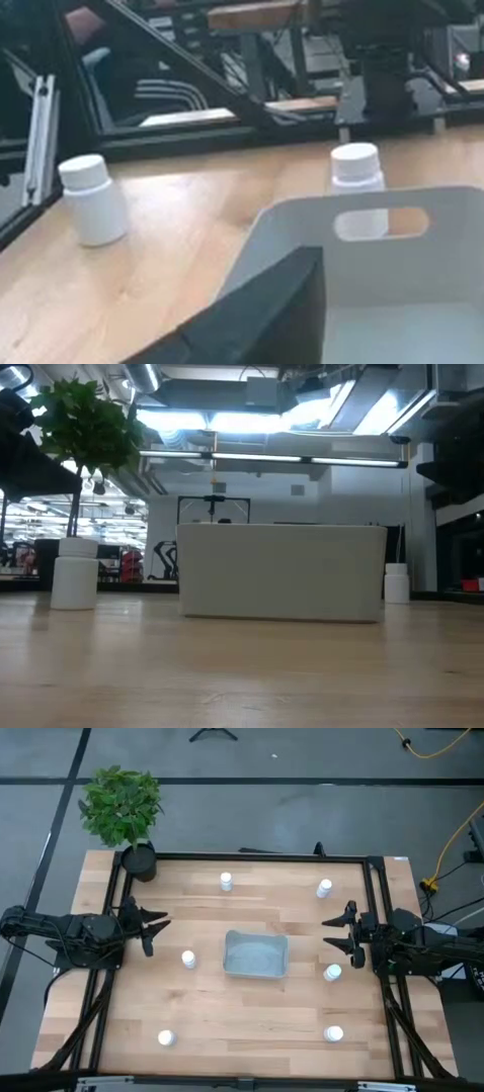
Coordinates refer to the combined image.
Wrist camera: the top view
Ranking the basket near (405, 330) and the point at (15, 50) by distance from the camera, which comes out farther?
The point at (15, 50).
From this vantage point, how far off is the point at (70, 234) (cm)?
65.8 centimetres.
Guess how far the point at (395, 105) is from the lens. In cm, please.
72.0 centimetres.
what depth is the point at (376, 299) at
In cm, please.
42.3 centimetres.
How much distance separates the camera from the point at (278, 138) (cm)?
78.3 centimetres.
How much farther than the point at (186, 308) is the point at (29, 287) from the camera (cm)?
8.3 centimetres.
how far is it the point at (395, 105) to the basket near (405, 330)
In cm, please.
37.3 centimetres.
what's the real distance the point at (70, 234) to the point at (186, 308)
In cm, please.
20.9 centimetres.
